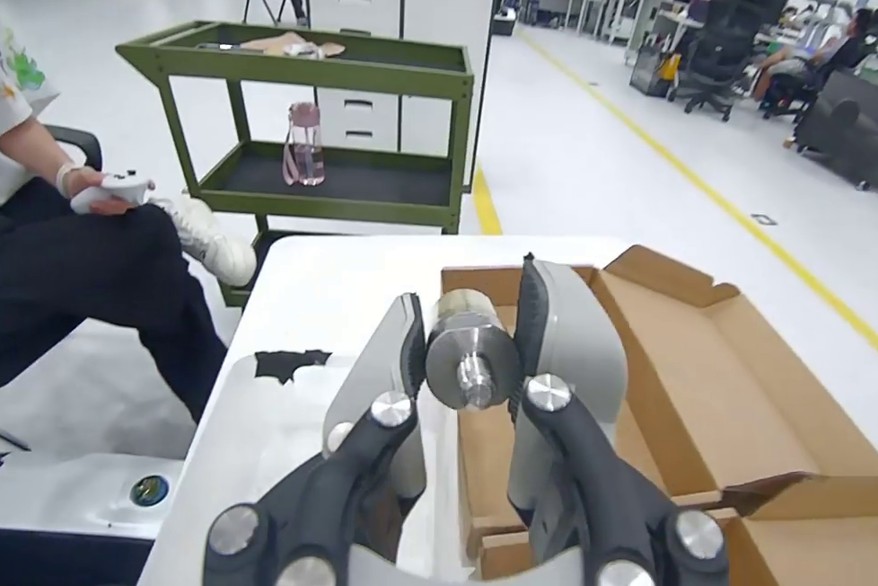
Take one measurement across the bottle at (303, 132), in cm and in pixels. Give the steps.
True span: about 21.2 cm
Opposite edges: (303, 102), (303, 184)
Apparent span = 184 - 102 = 82 px
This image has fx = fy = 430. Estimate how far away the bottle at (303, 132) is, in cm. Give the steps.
Depth = focal length * true span / apparent span = 430 * 21.2 / 82 = 111.2 cm
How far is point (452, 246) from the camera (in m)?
0.699
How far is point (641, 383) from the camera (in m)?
0.463
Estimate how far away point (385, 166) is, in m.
1.294
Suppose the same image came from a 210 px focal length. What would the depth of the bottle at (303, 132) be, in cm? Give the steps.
Depth = focal length * true span / apparent span = 210 * 21.2 / 82 = 54.3 cm
